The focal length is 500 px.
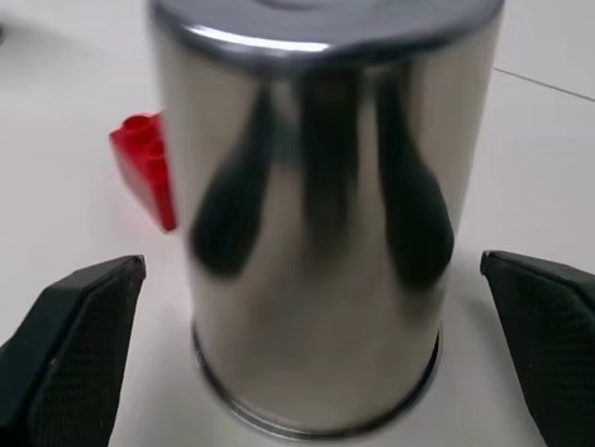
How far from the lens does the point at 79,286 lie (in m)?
0.074

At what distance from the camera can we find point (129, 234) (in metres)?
0.144

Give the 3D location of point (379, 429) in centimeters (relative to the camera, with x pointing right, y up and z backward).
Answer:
(1.6, -4.2, -10.3)

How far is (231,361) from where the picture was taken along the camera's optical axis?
10.1 cm

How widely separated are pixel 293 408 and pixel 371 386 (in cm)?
1.7

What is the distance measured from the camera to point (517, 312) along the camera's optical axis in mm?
90

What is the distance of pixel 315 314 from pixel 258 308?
10mm

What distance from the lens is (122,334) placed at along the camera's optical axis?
3.32 inches

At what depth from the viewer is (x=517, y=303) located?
0.297 ft

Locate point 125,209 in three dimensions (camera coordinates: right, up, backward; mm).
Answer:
(-54, 4, -153)

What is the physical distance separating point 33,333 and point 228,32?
47mm

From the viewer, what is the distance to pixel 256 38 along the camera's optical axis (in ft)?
0.203

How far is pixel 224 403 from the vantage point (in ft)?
0.348

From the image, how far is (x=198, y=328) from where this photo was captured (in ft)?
0.358

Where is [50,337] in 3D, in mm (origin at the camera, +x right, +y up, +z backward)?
(-32, -15, -63)

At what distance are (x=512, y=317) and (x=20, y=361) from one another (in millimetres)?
80

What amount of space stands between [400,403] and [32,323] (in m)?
0.075

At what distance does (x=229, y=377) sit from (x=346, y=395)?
0.081 feet
